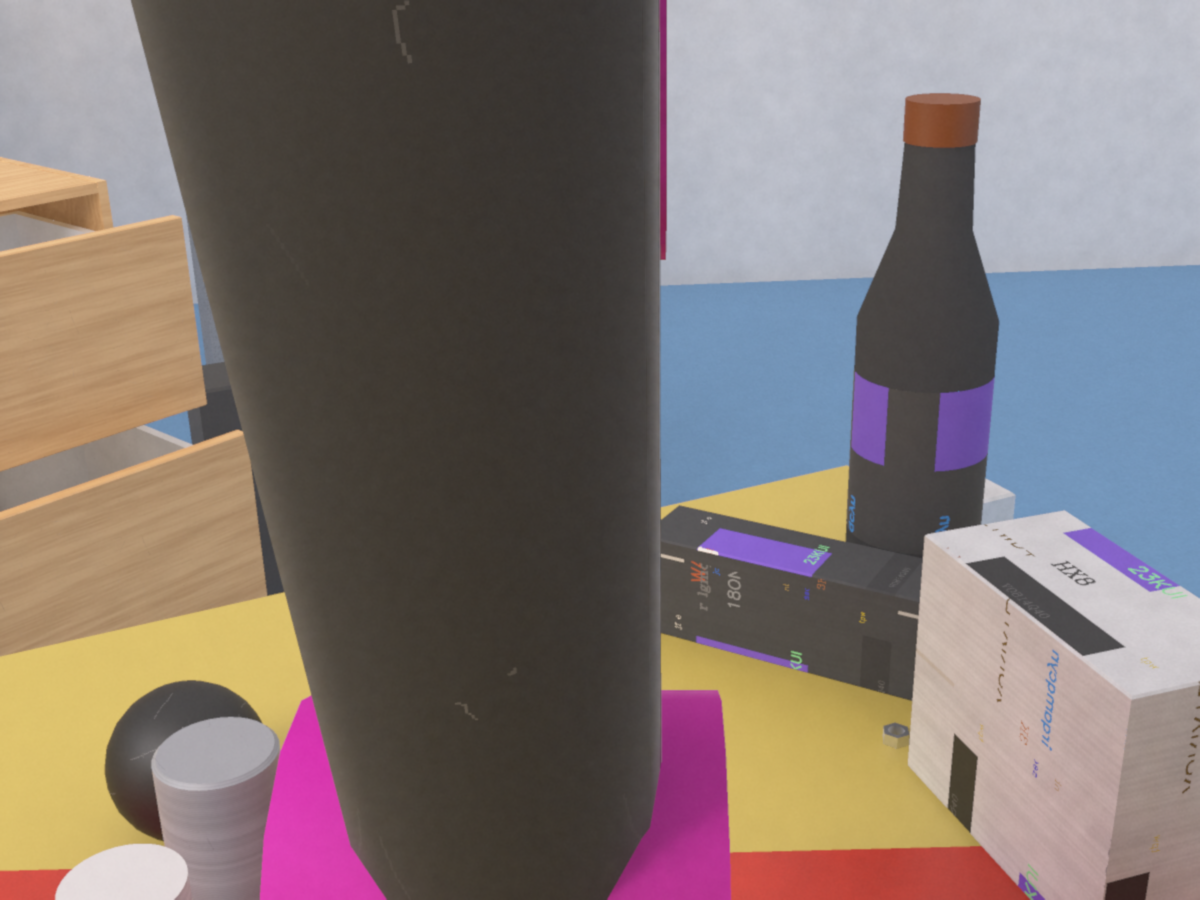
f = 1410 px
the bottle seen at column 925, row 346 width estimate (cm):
6
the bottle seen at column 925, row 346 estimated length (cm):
19
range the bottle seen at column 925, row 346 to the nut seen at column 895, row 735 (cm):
16
